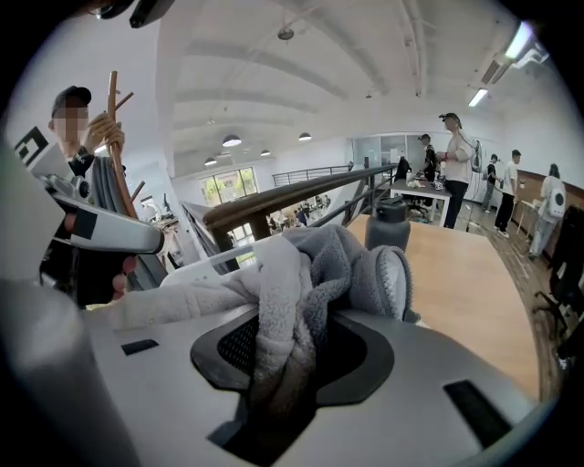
viewer distance to pixel (341,133) - 4.50 meters.
distance camera to pixel (321,124) - 4.64 meters.
depth at pixel (213,221) - 0.36 meters.
pixel (217,134) farther than pixel (401,245) by - 3.70 meters.
